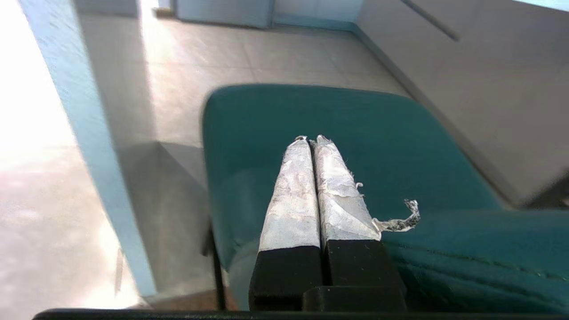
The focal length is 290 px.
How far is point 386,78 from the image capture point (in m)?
2.01

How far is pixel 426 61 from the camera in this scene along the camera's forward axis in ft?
5.27

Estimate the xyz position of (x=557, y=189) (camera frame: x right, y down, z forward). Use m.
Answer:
(0.609, 0.056, 0.638)

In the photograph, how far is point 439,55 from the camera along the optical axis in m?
1.53

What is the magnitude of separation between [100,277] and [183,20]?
1687 mm

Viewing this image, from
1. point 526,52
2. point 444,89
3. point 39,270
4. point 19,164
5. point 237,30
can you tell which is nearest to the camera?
point 39,270

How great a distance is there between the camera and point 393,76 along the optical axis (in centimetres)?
203.1

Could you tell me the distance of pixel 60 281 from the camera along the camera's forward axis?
30.01 inches

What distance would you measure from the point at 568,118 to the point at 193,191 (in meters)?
1.42

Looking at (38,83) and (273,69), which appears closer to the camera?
(38,83)

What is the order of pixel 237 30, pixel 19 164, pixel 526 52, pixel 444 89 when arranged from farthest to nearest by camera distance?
pixel 237 30
pixel 444 89
pixel 526 52
pixel 19 164

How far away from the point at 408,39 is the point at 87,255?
1867 millimetres

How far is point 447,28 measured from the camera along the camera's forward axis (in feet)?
4.82

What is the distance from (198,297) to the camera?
0.81 m

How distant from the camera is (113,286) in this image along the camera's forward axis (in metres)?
0.78

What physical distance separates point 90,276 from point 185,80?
1.03 m

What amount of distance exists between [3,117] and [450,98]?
1978mm

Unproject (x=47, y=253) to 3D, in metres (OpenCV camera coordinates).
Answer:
(-0.665, 0.248, 0.800)

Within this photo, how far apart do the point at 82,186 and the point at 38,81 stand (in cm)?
65.6

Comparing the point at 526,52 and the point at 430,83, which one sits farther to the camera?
the point at 430,83

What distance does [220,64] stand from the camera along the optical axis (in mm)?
1676

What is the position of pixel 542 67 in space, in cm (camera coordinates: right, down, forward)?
(101.4, -38.1, 112.2)

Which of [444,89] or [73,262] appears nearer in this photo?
[73,262]
